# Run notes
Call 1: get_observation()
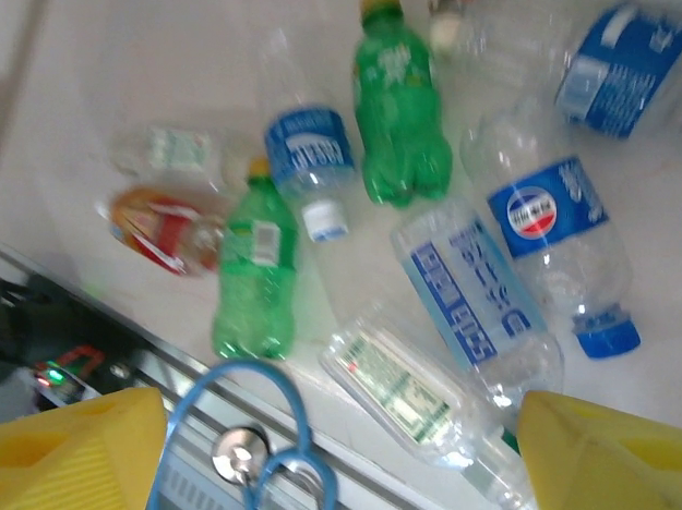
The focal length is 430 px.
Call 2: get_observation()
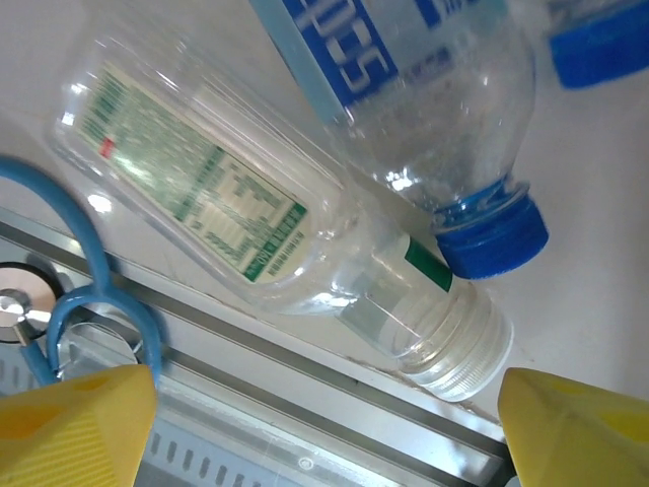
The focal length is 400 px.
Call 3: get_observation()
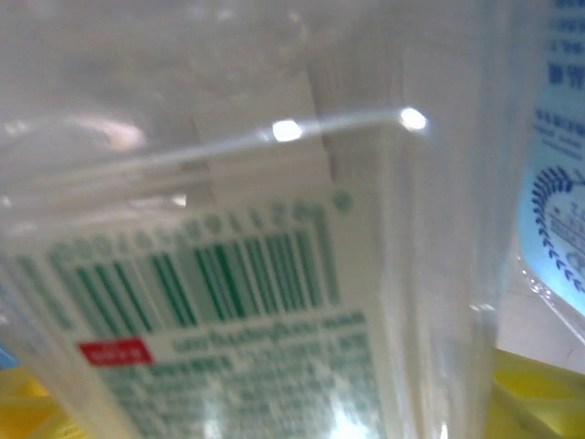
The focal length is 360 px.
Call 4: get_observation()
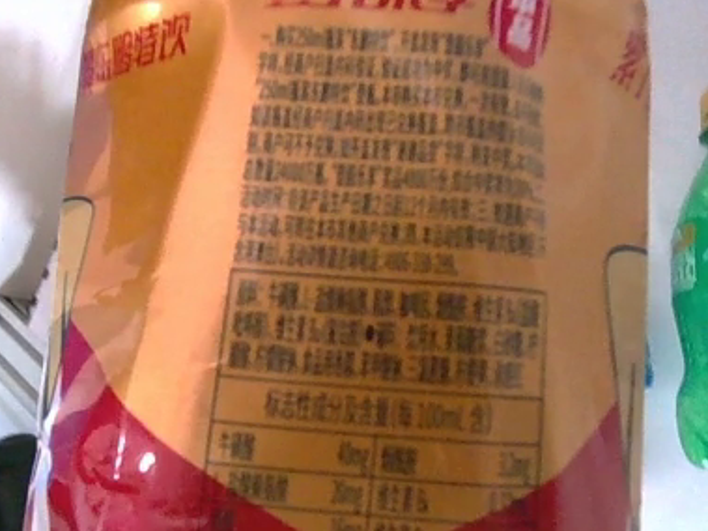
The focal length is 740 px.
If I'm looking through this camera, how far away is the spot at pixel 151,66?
Its depth is about 64mm.

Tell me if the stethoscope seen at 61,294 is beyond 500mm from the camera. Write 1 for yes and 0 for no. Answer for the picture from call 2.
0

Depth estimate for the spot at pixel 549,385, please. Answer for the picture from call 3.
Close to 66mm.

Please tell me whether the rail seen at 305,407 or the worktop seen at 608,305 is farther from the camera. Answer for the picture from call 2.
I'd go with the rail.

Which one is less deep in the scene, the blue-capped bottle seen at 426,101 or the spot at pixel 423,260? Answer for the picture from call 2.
The blue-capped bottle seen at 426,101 is the nearer one.

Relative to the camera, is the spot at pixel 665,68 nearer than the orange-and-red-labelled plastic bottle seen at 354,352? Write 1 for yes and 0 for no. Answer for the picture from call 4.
0

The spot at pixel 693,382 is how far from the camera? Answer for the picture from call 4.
It's about 301mm away.

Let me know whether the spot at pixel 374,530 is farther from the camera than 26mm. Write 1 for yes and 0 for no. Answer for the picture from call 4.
1

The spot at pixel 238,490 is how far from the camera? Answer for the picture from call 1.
It's roughly 361mm from the lens.

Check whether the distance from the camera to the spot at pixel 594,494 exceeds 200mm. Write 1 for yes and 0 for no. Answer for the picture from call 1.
0

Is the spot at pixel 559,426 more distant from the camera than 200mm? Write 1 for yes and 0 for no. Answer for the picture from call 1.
0

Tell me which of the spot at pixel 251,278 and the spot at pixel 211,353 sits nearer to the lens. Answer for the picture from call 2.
Pretty sure it's the spot at pixel 251,278.

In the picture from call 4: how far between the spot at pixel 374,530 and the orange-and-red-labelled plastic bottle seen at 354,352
Close to 13mm.

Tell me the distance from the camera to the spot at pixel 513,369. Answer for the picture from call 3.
It's about 72mm away.

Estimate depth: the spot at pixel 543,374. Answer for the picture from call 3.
About 69mm.

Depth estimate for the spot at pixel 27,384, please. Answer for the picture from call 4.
That's 633mm.

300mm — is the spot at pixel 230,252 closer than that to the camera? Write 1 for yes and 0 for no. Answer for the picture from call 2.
1

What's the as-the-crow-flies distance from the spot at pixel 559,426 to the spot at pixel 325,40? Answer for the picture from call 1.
approx 368mm

